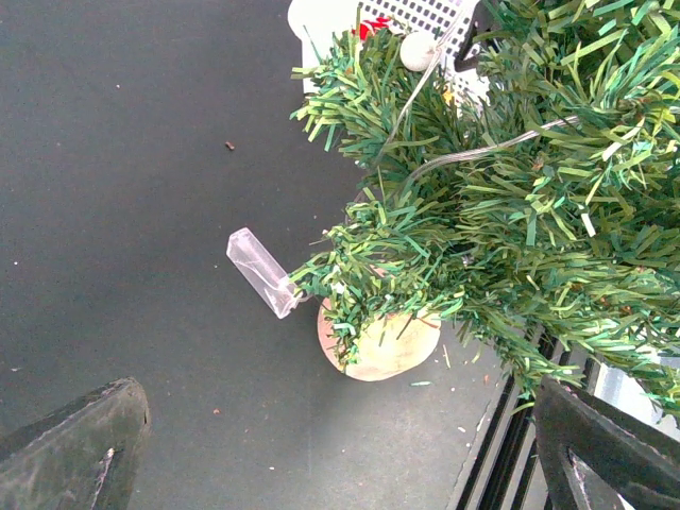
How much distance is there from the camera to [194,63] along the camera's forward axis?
1.455ft

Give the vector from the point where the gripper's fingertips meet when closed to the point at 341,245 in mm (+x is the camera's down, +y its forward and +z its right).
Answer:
(-37, 59, 0)

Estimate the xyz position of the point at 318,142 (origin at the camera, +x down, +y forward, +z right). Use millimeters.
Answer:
(-125, 453, -25)

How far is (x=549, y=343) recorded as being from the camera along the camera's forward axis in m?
0.43

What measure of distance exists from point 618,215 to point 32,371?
0.35 meters

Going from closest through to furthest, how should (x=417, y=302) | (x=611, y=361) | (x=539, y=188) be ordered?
(x=539, y=188) < (x=417, y=302) < (x=611, y=361)

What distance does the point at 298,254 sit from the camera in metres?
0.39

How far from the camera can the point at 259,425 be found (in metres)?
0.32

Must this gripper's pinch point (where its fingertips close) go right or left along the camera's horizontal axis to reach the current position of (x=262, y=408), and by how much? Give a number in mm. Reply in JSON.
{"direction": "left", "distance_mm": 61}

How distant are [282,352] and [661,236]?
0.898 ft

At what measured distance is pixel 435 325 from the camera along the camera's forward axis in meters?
0.34

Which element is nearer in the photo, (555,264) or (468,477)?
(555,264)

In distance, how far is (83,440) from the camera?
7.2cm

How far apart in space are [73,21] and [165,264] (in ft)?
0.92

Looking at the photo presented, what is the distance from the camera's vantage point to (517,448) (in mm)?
380

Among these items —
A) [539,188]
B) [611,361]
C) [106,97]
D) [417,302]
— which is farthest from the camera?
[106,97]

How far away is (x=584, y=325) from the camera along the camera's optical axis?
20.7 cm

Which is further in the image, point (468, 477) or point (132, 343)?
point (468, 477)

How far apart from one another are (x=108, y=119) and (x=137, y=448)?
378mm

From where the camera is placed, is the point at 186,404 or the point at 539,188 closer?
the point at 539,188

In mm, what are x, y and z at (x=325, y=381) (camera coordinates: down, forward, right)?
(103, 346, -13)

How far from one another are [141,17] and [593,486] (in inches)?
21.39

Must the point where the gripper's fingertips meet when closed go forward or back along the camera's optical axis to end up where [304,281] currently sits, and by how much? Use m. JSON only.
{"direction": "forward", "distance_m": 0.065}

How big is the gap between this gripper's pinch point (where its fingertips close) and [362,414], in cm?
26.8

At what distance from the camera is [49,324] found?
0.30m

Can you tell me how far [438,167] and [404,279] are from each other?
46 millimetres

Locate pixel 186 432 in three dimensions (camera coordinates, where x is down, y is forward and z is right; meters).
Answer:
(0.126, 0.298, -0.111)
